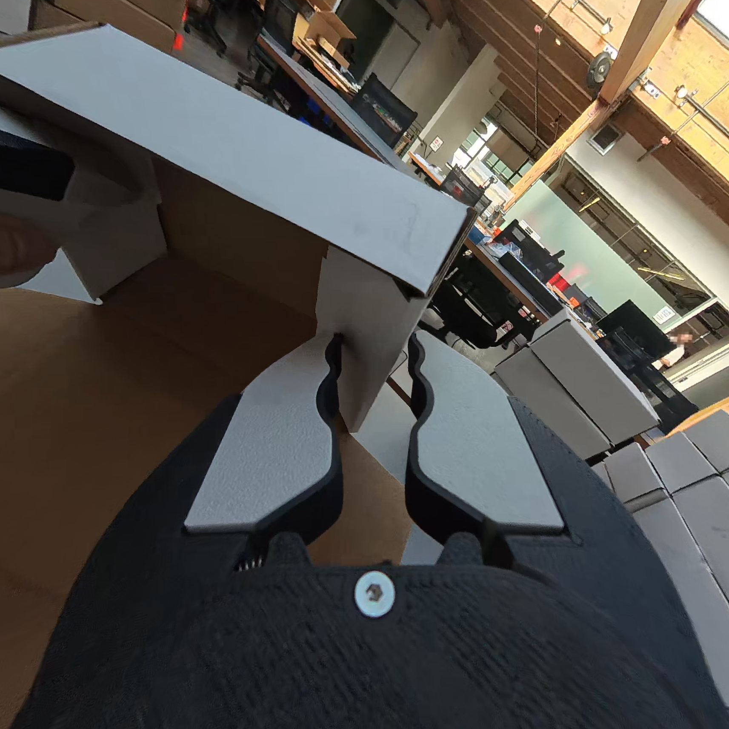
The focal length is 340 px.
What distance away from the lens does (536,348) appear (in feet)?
1.370

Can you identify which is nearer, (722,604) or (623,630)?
(623,630)

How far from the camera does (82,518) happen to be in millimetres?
138

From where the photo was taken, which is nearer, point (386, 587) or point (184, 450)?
point (386, 587)

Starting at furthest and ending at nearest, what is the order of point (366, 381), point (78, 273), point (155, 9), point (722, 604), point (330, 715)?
point (155, 9) > point (722, 604) > point (78, 273) > point (366, 381) > point (330, 715)

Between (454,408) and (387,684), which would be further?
(454,408)

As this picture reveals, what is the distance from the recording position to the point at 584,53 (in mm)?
4734

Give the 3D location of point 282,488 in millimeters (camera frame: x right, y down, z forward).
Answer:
(-16, 25, 70)

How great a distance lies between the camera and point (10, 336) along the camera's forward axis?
15.1 cm

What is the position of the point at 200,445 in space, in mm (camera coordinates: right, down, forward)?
(-37, 19, 81)

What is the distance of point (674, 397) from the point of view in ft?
6.750

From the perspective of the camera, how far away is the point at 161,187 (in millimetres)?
163

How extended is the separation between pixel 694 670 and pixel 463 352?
3094 mm

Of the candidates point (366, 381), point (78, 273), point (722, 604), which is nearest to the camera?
point (366, 381)

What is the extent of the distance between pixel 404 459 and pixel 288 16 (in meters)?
4.750

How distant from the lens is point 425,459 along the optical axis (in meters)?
0.075

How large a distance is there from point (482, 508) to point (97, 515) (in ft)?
0.491

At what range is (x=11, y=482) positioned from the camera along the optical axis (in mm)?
133

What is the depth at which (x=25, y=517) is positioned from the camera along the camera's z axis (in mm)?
133

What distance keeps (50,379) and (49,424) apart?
20 millimetres

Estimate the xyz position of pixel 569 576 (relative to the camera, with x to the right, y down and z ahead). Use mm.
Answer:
(33, 34, 55)

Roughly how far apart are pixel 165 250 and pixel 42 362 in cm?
8.2

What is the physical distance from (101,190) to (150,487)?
116 millimetres
